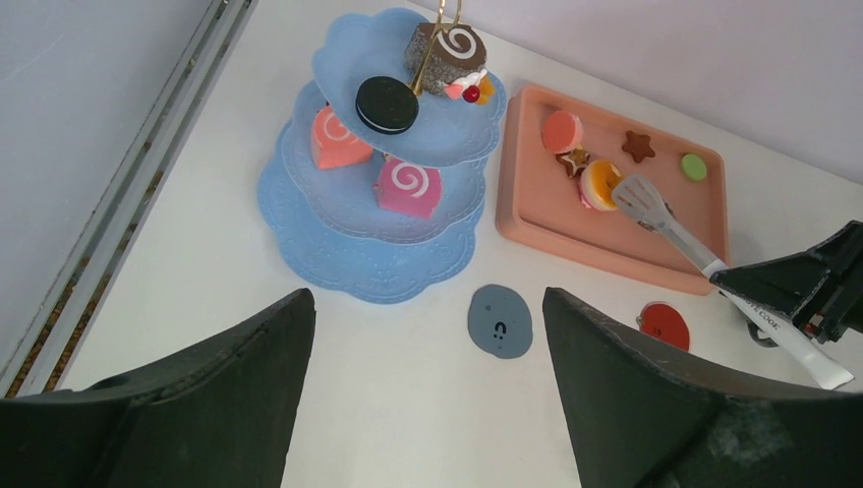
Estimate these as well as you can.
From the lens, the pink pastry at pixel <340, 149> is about 39.8 cm away.
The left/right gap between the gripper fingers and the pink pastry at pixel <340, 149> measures 8.3 cm left.
